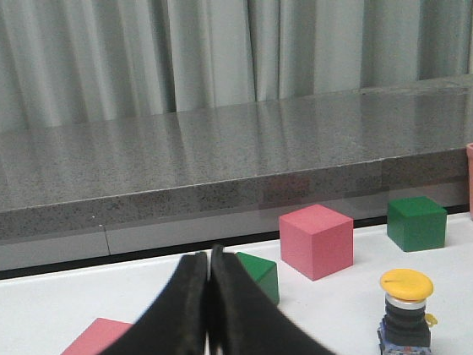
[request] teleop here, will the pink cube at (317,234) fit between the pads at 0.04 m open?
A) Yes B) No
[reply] B
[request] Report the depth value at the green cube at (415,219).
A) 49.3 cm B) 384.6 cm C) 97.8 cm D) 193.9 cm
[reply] A
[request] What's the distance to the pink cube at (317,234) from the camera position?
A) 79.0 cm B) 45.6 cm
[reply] B
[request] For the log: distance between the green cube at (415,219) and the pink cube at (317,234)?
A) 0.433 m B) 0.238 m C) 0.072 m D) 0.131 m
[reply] D
